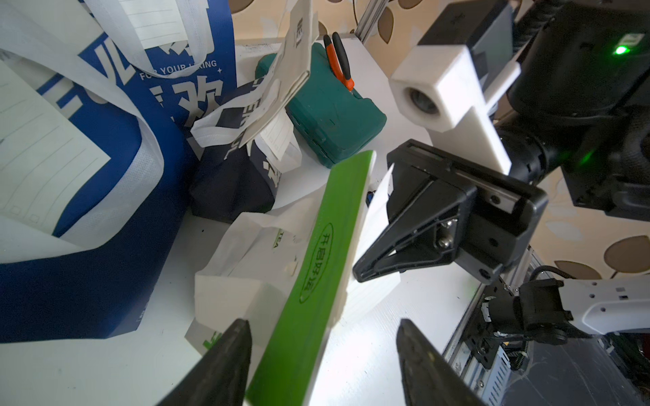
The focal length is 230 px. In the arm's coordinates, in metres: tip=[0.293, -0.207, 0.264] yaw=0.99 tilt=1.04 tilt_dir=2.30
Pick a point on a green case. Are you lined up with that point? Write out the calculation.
Green case: pixel (337, 120)
Going straight down, the gripper lands at: (324, 330)
Error right in the image ~ 0.106 m
Error up in the image ~ 0.343 m
Image right, in the arm's axes = (cos(yaw), sin(yaw)) = (cos(0.99), sin(0.99)) = (0.549, 0.836)
Image up, in the arm's axes = (-sin(yaw), cos(yaw)) = (-0.836, 0.549)
Move = error right * image right + error up * image up = 0.106 * (0.549, 0.836) + 0.343 * (-0.836, 0.549) = (-0.229, 0.277) m
New position = tip + move = (0.293, -0.207) + (-0.229, 0.277) = (0.064, 0.070) m
Distance to move = sqrt((-0.229)**2 + 0.277**2) = 0.359 m
Lined up (within 0.02 m)? 0.359 >= 0.02, so no
